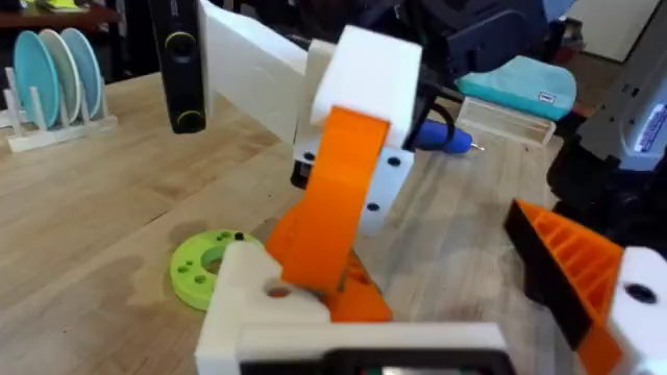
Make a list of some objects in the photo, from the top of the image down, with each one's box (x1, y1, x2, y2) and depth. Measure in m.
1. blue plate: [61, 28, 102, 118], 0.477 m
2. white plate: [39, 29, 81, 123], 0.458 m
3. blue plate: [14, 31, 59, 128], 0.466 m
4. teal case: [456, 56, 576, 121], 0.759 m
5. white dish rack: [0, 68, 118, 152], 0.455 m
6. blue screwdriver: [414, 119, 485, 154], 0.664 m
7. lime green plastic ring: [170, 230, 260, 310], 0.335 m

